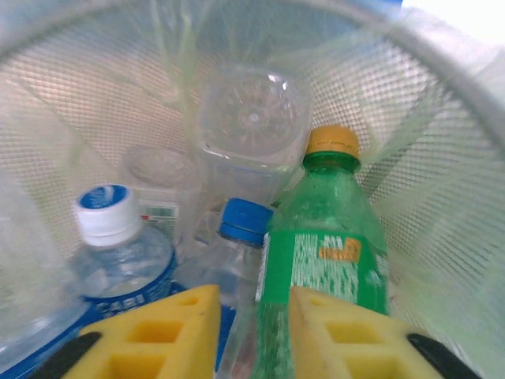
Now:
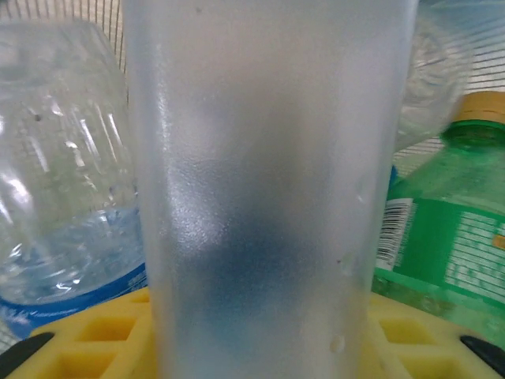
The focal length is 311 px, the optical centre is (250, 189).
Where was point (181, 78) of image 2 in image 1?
out of view
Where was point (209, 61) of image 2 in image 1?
out of view
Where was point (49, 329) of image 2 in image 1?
on the gripper
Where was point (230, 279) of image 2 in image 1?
out of view
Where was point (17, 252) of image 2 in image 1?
out of view
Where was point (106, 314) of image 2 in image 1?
on the gripper
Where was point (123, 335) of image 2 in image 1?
on the gripper
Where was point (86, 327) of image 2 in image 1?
on the gripper
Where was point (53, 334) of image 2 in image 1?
on the gripper
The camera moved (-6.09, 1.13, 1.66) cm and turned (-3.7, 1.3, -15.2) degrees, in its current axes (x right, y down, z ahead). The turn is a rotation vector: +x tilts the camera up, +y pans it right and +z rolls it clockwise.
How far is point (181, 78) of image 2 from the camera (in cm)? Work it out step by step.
In image 1: out of view, so can't triangulate
Estimated depth ≈ 4.9 cm
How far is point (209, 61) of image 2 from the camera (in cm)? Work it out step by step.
In image 1: out of view, so can't triangulate
Estimated depth ≈ 4.8 cm
